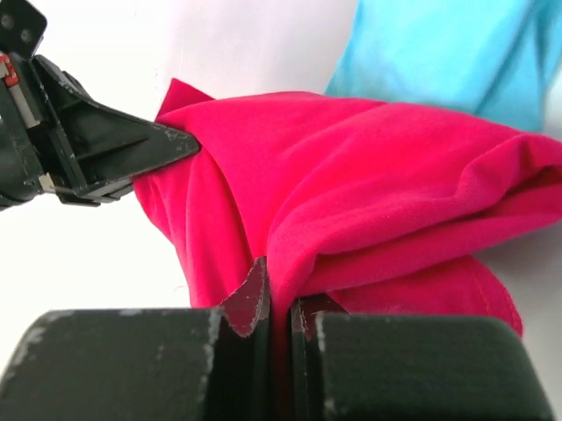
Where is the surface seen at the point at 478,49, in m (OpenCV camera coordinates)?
(0.093, -0.079, 0.164)

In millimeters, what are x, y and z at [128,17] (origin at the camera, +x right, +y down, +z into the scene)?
(-181, -226, 393)

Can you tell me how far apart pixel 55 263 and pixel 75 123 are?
0.416m

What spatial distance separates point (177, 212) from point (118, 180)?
4.5 centimetres

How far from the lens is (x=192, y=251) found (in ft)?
0.628

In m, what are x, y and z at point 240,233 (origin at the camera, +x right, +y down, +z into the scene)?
(-0.025, 0.012, 0.193)

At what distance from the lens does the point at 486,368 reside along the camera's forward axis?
0.030 m

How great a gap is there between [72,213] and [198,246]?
0.420 metres

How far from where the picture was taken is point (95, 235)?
529mm

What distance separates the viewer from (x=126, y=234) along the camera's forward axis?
53.5cm

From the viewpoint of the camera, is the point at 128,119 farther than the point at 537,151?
Yes

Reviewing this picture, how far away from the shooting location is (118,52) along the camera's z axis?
40.7 centimetres

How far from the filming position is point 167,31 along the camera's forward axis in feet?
1.318

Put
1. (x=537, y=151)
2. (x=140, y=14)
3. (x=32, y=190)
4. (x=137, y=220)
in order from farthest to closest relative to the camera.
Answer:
1. (x=137, y=220)
2. (x=140, y=14)
3. (x=32, y=190)
4. (x=537, y=151)

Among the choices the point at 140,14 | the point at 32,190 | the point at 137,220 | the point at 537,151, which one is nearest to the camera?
the point at 537,151

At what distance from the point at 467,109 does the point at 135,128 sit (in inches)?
7.78

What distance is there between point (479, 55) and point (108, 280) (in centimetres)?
59.9

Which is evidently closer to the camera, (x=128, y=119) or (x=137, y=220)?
(x=128, y=119)

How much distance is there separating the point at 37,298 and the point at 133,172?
50.9 cm

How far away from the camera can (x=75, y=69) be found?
0.415 metres

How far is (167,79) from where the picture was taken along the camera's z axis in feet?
1.405

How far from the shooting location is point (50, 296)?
1.898 feet
